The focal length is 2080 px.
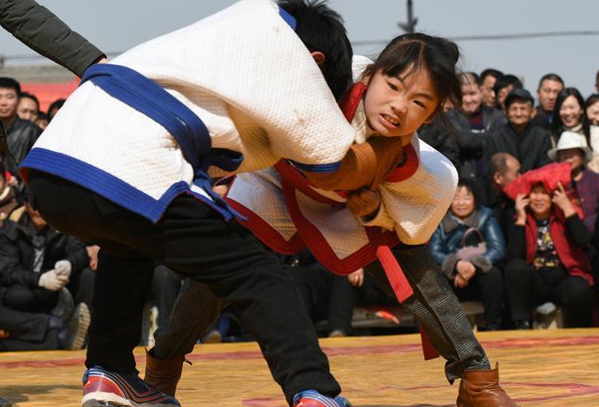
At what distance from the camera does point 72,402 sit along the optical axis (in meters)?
7.99

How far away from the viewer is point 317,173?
18.4 ft

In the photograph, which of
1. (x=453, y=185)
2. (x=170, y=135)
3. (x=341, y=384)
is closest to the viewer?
(x=170, y=135)

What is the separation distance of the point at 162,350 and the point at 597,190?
9051mm

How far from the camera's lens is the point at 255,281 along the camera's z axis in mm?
5337

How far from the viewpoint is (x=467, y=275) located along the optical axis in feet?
47.8

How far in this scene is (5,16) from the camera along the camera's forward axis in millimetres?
7606

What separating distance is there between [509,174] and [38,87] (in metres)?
18.5

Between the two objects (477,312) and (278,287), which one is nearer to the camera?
(278,287)

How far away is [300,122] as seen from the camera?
5.35m

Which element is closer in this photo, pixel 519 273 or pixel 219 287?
pixel 219 287

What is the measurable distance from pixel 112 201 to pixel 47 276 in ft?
30.2

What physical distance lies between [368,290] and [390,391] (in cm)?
663

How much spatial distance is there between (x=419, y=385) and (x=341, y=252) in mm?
2199

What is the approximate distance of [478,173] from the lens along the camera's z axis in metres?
16.0

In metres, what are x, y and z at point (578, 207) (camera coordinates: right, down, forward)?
(2.02, 0.03, 15.12)

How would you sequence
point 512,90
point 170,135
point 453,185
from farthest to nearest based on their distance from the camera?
1. point 512,90
2. point 453,185
3. point 170,135

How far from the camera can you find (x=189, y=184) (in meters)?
5.37

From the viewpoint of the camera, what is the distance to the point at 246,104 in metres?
5.28

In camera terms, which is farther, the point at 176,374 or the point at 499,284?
the point at 499,284

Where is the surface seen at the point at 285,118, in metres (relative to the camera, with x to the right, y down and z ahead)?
(-0.04, -0.22, 5.32)

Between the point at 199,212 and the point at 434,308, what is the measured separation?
4.85ft

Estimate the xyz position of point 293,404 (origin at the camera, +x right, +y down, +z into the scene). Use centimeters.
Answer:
(-2, 49, 513)
